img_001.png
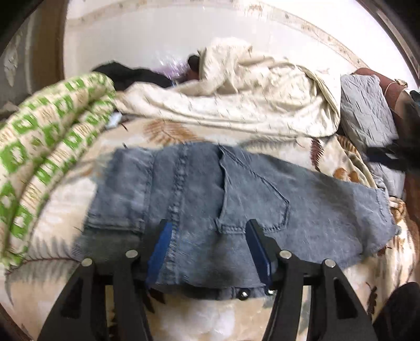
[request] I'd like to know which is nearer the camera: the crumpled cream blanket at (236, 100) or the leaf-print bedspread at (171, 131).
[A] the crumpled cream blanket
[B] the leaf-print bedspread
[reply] B
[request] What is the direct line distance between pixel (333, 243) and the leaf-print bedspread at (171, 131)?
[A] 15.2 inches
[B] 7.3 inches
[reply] A
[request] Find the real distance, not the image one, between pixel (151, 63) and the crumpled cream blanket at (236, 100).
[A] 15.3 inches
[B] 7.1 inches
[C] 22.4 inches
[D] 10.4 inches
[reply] C
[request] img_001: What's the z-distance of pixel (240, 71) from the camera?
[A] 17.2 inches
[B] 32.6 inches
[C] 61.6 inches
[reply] A
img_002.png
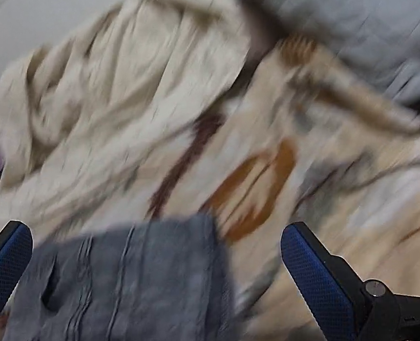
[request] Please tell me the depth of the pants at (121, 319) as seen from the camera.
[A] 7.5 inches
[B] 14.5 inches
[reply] A
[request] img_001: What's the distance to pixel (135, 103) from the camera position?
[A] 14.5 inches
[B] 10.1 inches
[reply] A
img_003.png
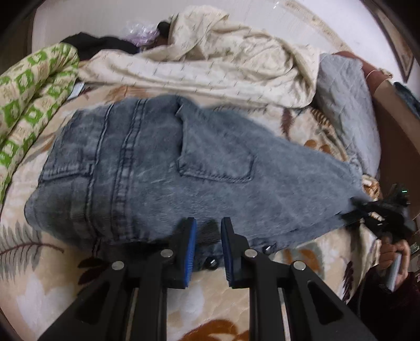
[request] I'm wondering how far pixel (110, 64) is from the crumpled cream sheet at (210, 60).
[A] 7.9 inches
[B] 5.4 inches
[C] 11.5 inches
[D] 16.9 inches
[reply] C
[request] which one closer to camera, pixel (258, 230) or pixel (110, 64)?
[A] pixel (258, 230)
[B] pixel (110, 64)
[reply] A
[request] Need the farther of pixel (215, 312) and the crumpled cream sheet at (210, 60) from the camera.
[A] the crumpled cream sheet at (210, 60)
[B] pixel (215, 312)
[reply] A
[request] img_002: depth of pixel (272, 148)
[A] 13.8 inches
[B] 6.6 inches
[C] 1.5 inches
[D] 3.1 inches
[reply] A
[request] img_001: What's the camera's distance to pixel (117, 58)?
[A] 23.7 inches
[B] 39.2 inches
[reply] A
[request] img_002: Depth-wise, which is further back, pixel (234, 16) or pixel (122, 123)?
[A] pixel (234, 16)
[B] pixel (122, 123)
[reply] B
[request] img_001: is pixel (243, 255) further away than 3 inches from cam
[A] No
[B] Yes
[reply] B
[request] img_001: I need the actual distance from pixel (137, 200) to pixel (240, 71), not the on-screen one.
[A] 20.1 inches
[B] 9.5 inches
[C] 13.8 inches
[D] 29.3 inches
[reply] A
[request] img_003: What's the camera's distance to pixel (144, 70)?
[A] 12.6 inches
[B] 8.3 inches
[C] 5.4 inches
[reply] A
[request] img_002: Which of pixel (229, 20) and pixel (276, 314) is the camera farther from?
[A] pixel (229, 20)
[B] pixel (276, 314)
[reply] A
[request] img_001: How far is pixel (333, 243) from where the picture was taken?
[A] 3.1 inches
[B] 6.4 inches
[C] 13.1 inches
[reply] B
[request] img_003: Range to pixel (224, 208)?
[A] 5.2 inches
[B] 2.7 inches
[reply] A
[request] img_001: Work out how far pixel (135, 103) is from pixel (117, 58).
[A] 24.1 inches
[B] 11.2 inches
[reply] A
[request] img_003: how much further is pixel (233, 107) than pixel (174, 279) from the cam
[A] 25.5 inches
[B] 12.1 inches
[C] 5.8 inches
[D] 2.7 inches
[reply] B
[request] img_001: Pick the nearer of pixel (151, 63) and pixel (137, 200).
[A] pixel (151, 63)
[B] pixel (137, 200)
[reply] B
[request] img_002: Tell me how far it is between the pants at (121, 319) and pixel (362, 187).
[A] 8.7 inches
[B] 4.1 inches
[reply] A
